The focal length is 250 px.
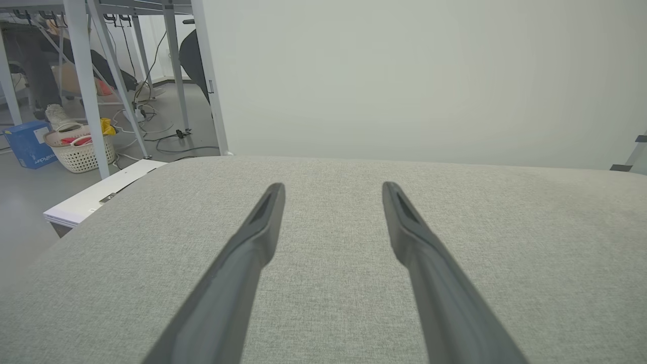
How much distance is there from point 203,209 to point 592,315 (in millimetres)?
436

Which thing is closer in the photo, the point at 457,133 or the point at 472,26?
the point at 472,26

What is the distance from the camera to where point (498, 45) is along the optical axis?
554 millimetres

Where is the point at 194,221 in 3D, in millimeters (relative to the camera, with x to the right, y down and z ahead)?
(-165, 63, 312)

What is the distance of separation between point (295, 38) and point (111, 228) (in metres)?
0.530

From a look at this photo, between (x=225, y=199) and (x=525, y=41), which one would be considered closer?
(x=225, y=199)

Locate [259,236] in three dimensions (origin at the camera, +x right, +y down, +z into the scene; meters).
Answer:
(-0.020, 0.019, 0.075)

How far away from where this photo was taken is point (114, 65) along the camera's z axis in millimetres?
1075

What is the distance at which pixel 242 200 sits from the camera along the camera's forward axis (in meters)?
0.349

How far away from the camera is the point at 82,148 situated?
3.566ft

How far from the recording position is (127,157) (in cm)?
126.1

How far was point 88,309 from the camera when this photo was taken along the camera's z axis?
212mm

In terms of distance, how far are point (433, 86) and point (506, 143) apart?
27.2cm

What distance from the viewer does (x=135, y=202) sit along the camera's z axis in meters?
0.358

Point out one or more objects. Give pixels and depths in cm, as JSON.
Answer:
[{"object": "basket", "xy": [81, 152], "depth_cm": 109.4}]

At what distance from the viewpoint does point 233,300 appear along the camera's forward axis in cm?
6.2

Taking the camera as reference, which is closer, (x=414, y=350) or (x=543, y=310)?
(x=414, y=350)

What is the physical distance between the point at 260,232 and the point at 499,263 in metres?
0.285
